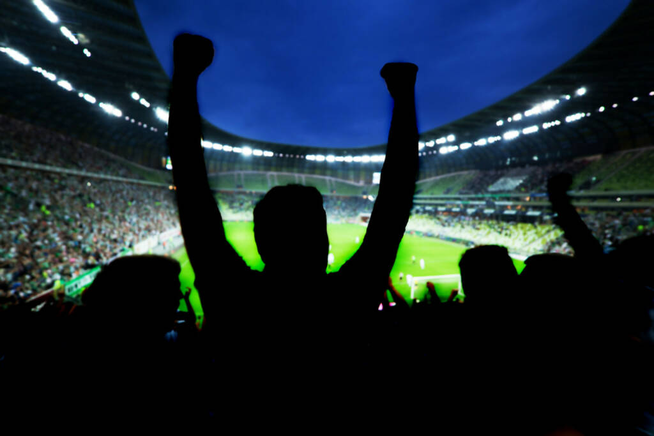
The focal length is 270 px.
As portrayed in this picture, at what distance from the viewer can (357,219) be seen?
59250 mm

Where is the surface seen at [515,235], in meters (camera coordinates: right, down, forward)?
(20.51, 1.88, 29.88)

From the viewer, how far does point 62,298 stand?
5.18 m

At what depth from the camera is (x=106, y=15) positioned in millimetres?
15031

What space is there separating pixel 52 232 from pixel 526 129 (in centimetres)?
4934

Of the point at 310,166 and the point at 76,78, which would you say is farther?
the point at 310,166

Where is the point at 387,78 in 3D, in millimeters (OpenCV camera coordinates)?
(271, -618, 1217)

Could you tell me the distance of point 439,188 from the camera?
5512 cm

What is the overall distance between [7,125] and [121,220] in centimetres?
1266

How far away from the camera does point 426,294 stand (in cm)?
303

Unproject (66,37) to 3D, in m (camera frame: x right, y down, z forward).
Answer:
(-15.90, -11.02, 16.70)

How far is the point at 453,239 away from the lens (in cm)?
3356

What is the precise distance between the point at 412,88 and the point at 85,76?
3177 centimetres

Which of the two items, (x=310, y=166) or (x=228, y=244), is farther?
(x=310, y=166)

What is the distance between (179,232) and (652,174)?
47.7m

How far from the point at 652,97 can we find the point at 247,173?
60.3 metres

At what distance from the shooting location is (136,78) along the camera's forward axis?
23438 mm

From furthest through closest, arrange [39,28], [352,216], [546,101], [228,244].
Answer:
[352,216] → [546,101] → [39,28] → [228,244]

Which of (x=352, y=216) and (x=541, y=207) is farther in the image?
(x=352, y=216)

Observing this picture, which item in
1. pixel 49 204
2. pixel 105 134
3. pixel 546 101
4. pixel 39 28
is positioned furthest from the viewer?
pixel 105 134

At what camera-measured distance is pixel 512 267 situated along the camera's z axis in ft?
5.98

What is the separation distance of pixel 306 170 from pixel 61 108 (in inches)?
1823

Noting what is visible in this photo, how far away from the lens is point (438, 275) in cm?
1877
